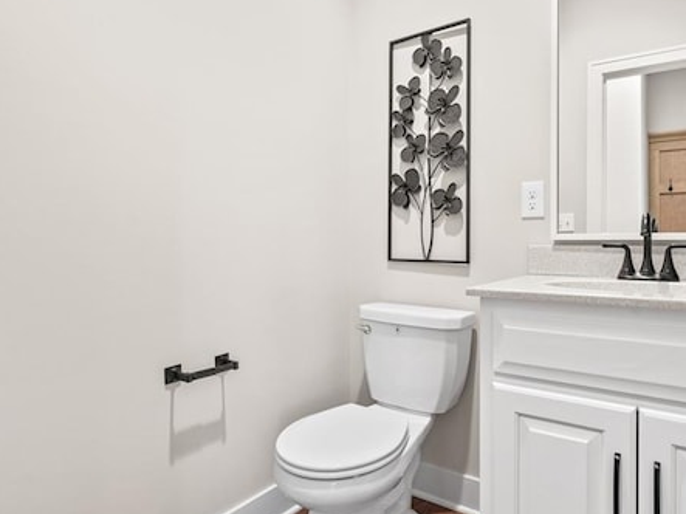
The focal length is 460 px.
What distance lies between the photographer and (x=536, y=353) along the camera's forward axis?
992mm

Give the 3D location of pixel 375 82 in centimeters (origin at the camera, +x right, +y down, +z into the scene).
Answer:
(14, -73, 192)

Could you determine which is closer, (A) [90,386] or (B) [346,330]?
(A) [90,386]

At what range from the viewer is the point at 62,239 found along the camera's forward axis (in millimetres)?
1164

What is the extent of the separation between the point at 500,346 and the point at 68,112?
1165 mm

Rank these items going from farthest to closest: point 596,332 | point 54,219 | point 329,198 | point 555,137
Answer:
point 329,198 → point 555,137 → point 54,219 → point 596,332

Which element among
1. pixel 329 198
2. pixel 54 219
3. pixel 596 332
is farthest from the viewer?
pixel 329 198

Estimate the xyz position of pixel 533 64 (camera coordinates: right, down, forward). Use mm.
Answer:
(652, -656, 1511)

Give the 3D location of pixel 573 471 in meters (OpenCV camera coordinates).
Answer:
(0.49, 0.46, 0.93)

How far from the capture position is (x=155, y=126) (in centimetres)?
134

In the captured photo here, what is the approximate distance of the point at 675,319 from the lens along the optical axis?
826mm

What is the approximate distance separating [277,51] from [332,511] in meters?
1.49

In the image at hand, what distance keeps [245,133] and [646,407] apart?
1362 millimetres

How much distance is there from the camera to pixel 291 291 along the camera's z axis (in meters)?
1.75

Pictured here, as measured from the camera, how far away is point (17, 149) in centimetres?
110

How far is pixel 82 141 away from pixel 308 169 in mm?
793

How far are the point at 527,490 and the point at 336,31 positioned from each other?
1783 millimetres

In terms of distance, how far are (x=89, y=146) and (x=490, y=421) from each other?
1182mm

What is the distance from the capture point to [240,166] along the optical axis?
5.10 feet

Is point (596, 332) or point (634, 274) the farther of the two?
point (634, 274)

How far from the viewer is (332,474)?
3.86 feet

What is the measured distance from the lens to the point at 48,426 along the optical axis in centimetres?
115

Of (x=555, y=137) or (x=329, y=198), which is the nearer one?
(x=555, y=137)
